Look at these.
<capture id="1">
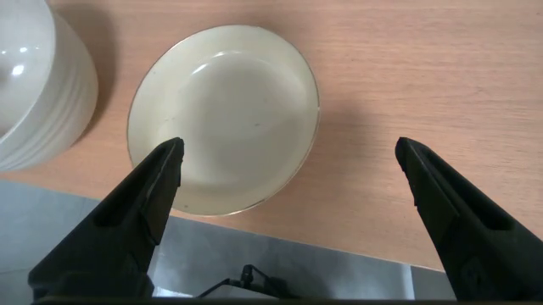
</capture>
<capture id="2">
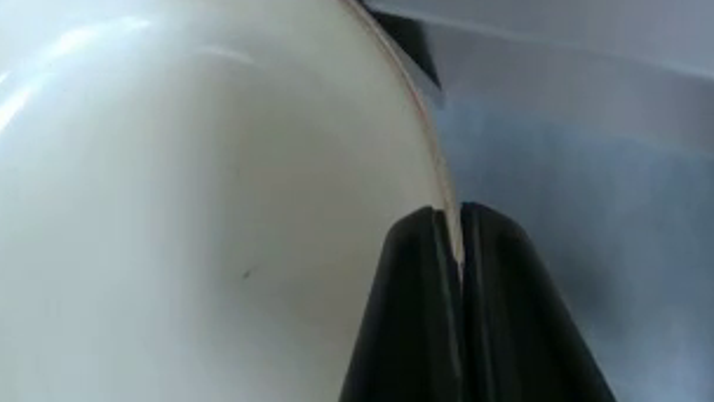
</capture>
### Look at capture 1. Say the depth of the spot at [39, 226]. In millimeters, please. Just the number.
599

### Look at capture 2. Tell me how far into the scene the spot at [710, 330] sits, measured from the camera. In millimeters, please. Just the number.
847

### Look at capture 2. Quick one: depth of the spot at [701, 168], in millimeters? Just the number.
841

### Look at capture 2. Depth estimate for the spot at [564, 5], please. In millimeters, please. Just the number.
510

